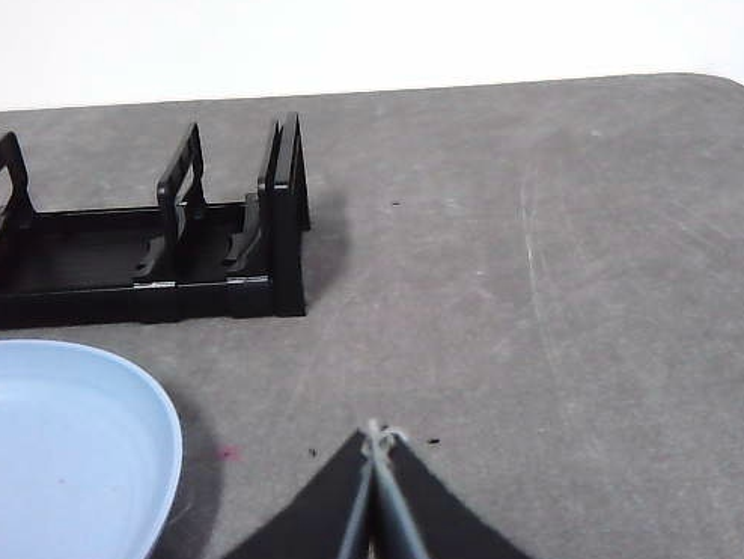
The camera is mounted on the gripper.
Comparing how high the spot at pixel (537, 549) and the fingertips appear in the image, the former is lower.
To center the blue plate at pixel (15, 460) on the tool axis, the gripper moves 15.5 cm left and 9.1 cm down.
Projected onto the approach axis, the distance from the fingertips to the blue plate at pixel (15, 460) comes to 13.4 cm.
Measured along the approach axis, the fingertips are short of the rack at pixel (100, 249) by 30.2 cm.
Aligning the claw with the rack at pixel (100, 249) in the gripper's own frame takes 17.7 cm left and 4.5 cm down.
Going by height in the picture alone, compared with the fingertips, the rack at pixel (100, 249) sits higher.
